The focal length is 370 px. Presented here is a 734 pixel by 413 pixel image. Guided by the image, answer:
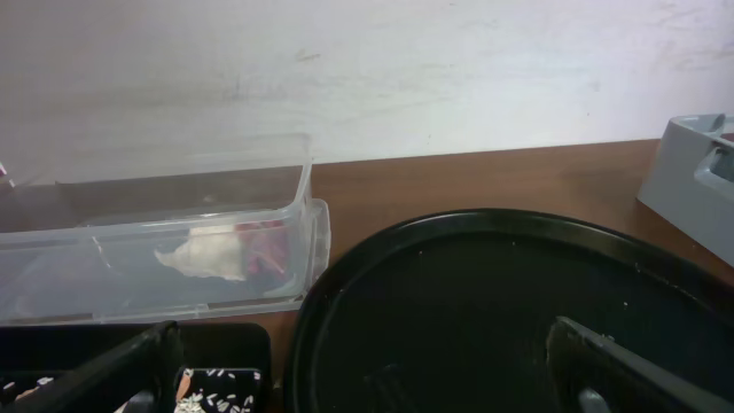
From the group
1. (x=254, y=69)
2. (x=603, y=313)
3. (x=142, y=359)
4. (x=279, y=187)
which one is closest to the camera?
(x=142, y=359)

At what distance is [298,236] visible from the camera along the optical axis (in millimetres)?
306

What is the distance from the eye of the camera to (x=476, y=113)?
1.989 feet

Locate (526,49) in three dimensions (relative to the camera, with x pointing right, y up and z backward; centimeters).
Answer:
(24.2, 24.0, -56.4)

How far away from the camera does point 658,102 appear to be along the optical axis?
61.5cm

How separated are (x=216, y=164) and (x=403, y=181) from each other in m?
0.315

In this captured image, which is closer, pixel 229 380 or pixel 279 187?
pixel 229 380

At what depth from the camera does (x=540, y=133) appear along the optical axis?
2.066 feet

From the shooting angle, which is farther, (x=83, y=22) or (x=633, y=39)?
(x=633, y=39)

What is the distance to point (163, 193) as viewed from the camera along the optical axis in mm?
497

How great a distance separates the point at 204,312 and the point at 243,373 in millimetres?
84

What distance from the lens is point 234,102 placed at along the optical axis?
0.578 metres

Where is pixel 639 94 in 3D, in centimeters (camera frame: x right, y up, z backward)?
(44.7, 18.6, -60.6)

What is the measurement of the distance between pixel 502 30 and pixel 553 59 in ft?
0.315

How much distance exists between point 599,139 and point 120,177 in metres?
0.823

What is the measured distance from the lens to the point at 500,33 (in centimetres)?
55.1

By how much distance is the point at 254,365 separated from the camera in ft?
0.940

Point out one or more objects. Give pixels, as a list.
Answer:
- box (172, 218)
